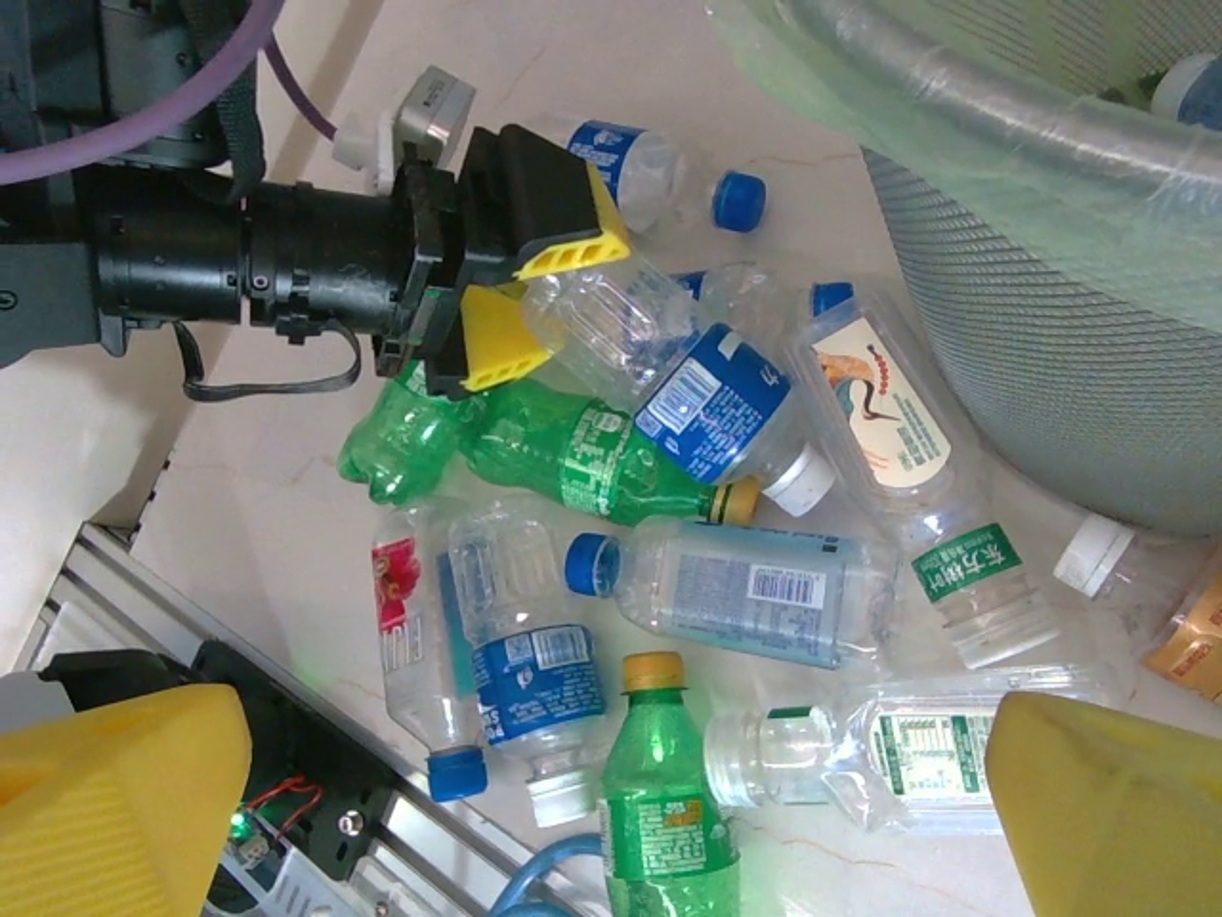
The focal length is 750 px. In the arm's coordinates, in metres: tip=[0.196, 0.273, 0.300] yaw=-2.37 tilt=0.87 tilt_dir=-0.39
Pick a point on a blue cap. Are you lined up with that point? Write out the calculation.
Blue cap: at (739, 199)
Where the gripper would land if lowered straight down: (866, 707)
Error right in the picture: about -0.042 m
Error up in the picture: about 0.258 m
Picture right, in the arm's axes = (cos(yaw), sin(yaw)) = (cos(-2.37), sin(-2.37)) = (-0.717, -0.697)
Picture up, in the arm's axes = (-sin(yaw), cos(yaw)) = (0.697, -0.717)
Move = error right * picture right + error up * picture up = -0.042 * (-0.717, -0.697) + 0.258 * (0.697, -0.717) = (0.210, -0.156) m
Target = tip + move = (0.196, 0.273) + (0.210, -0.156) = (0.406, 0.117) m
Length of the move = sqrt(0.210^2 + (-0.156)^2) = 0.262 m
Lined up (within 0.02 m)? 0.262 >= 0.02, so no
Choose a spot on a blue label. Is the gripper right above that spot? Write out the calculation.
Blue label: at (722, 392)
Where the gripper would land if lowered straight down: (866, 707)
Error right in the picture: about -0.042 m
Error up in the picture: about 0.127 m
Picture right, in the arm's axes = (cos(yaw), sin(yaw)) = (cos(-2.37), sin(-2.37)) = (-0.717, -0.697)
Picture up, in the arm's axes = (-sin(yaw), cos(yaw)) = (0.697, -0.717)
Move = error right * picture right + error up * picture up = -0.042 * (-0.717, -0.697) + 0.127 * (0.697, -0.717) = (0.119, -0.062) m
Target = tip + move = (0.196, 0.273) + (0.119, -0.062) = (0.315, 0.211) m
Length of the move = sqrt(0.119^2 + (-0.062)^2) = 0.134 m
Lined up (within 0.02 m)? 0.134 >= 0.02, so no
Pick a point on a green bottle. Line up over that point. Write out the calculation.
Green bottle: at (554, 444)
Where the gripper would land if lowered straight down: (866, 707)
Error right in the picture: about -0.142 m
Error up in the picture: about 0.128 m
Picture right, in the arm's axes = (cos(yaw), sin(yaw)) = (cos(-2.37), sin(-2.37)) = (-0.717, -0.697)
Picture up, in the arm's axes = (-sin(yaw), cos(yaw)) = (0.697, -0.717)
Move = error right * picture right + error up * picture up = -0.142 * (-0.717, -0.697) + 0.128 * (0.697, -0.717) = (0.191, 0.007) m
Target = tip + move = (0.196, 0.273) + (0.191, 0.007) = (0.387, 0.280) m
Length of the move = sqrt(0.191^2 + 0.007^2) = 0.191 m
Lined up to begin with (within 0.02 m)? 0.191 >= 0.02, so no
